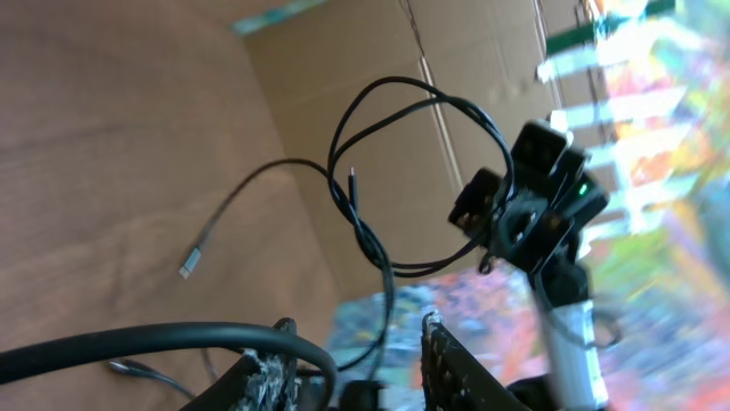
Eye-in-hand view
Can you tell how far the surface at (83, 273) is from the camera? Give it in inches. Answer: 13.6 in.
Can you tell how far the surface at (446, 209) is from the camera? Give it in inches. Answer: 41.4 in.
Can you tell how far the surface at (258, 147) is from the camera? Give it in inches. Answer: 34.1 in.
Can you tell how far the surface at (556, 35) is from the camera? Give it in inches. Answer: 37.0 in.
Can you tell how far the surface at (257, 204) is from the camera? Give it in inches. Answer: 29.9 in.
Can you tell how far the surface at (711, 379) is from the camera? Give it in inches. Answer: 43.5 in.
